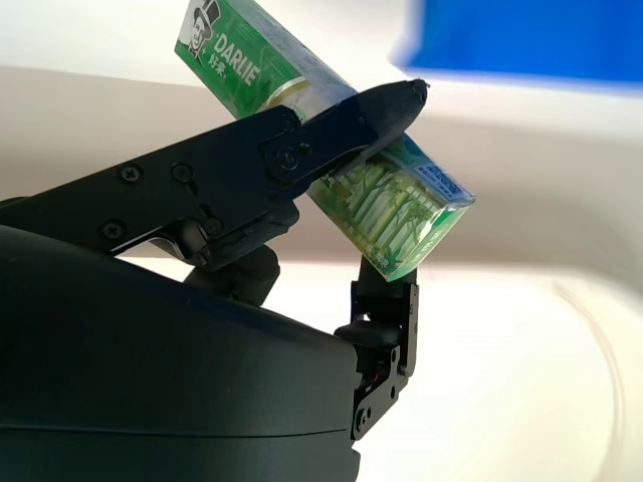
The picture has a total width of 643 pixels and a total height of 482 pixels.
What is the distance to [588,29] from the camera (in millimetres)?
237

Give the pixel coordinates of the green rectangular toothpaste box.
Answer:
(380,209)

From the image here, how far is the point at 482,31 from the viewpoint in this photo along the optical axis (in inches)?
9.09

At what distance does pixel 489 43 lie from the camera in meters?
0.232
